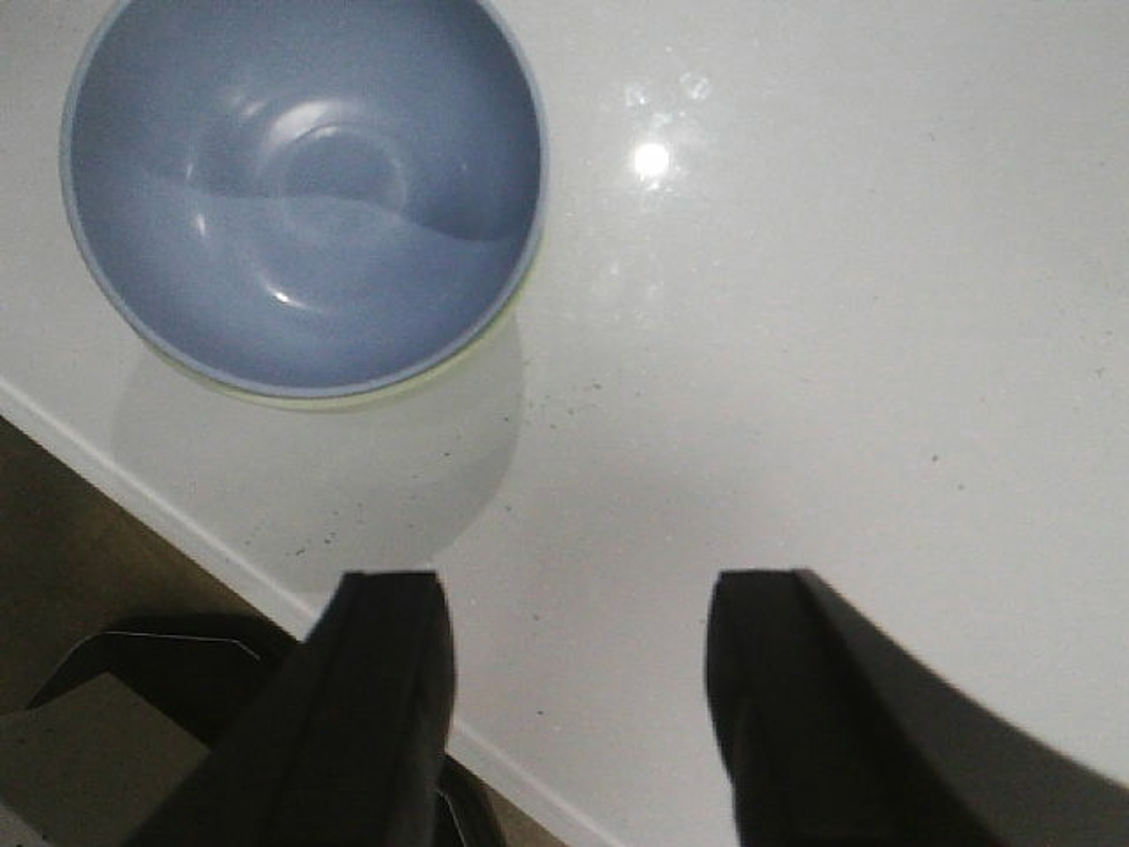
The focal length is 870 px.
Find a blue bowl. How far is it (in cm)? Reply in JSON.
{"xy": [302, 186], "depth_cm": 31.0}
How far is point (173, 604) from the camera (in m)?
1.071
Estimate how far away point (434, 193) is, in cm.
31.1
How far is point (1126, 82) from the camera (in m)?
0.354
